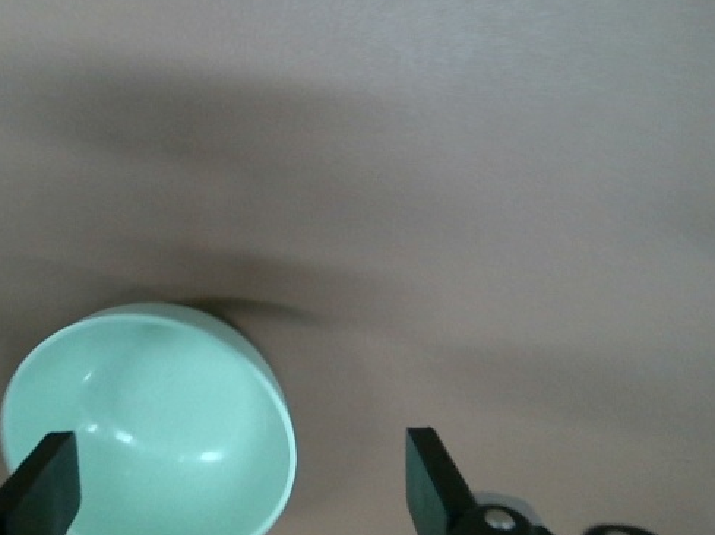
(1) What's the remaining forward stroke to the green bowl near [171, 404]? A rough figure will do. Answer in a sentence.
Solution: Along the gripper's pointing direction, the green bowl near [171, 404] lies ahead of the fingertips by 5 in.
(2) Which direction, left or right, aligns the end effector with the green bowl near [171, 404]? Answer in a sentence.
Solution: The side of the gripper that the green bowl near [171, 404] is on is the left.
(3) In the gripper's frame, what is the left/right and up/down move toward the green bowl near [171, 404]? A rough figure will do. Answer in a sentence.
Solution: The alignment correction needed for the green bowl near [171, 404] in the tool frame is 2 in left and 2 in down.
